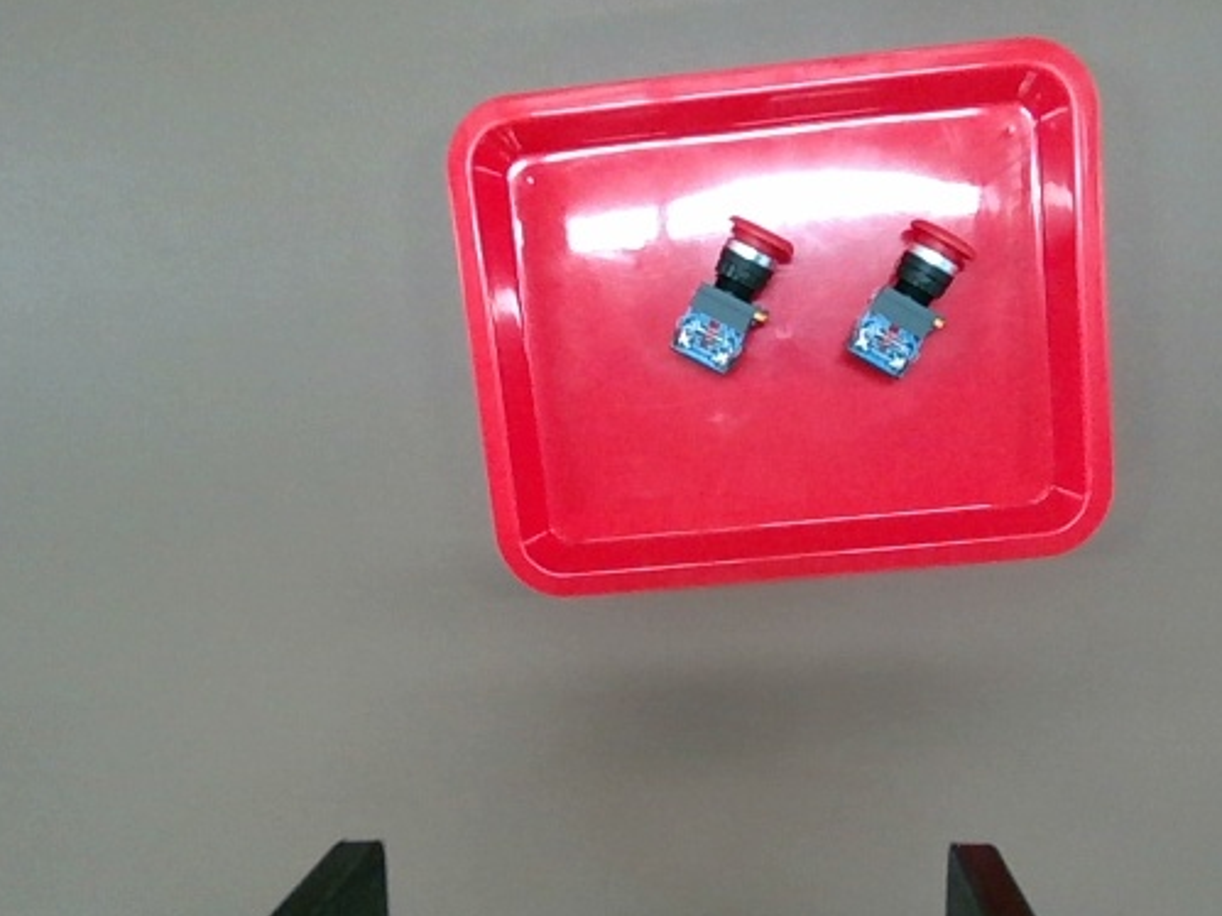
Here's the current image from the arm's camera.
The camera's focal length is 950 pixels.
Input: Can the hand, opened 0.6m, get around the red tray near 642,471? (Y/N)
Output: Y
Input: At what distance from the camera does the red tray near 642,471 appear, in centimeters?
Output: 53.5cm
